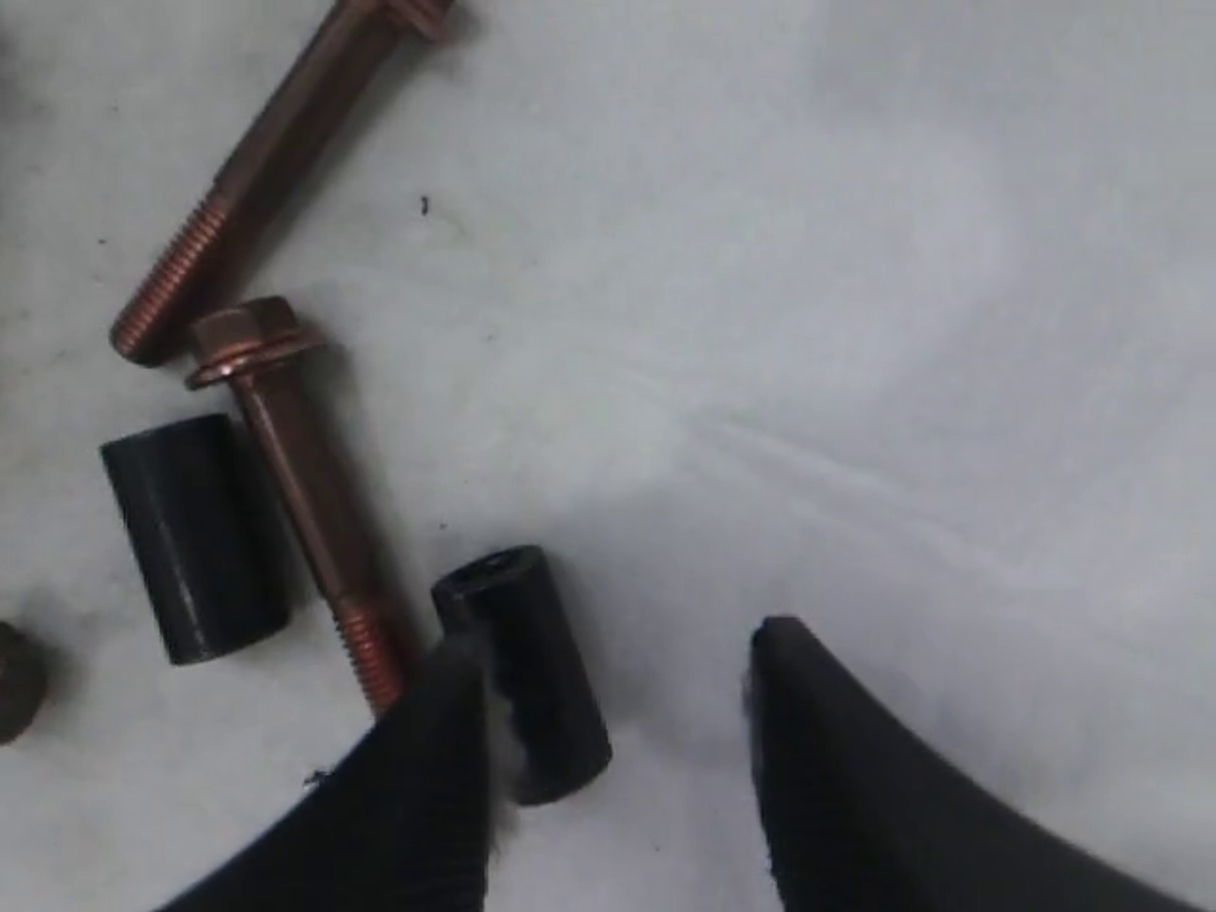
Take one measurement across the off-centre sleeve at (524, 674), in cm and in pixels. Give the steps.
Real span ≈ 3.6 cm
Opposite edges: (481, 557), (569, 796)
Span in the image = √((569 − 481)² + (796 − 557)²) = 255 px
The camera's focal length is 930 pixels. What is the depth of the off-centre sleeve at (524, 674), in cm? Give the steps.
Distance = focal length × real span ÷ span in the image = 930 × 3.6 ÷ 255 = 13.1 cm
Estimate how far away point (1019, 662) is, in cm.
14.3
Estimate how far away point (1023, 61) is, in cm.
13.3
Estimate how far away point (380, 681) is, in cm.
13.6
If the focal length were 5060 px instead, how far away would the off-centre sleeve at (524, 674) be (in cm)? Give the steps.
Distance = focal length × real span ÷ span in the image = 5060 × 3.6 ÷ 255 = 71.4 cm
